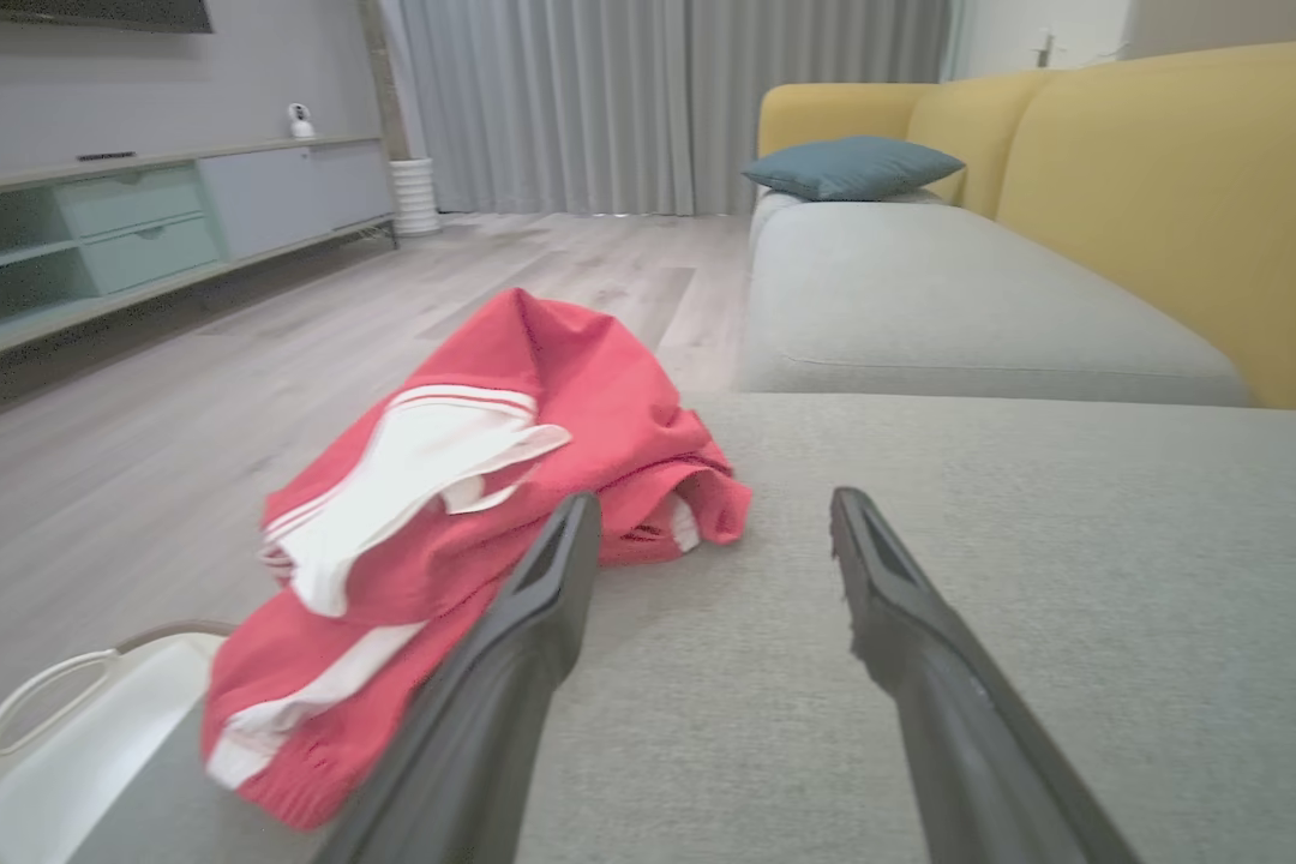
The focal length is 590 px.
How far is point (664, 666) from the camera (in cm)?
24.6
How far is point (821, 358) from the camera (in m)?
0.660
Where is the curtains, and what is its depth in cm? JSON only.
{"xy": [664, 109], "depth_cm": 338.1}
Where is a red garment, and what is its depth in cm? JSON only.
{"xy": [616, 384], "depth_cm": 31.6}
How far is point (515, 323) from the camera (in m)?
0.326
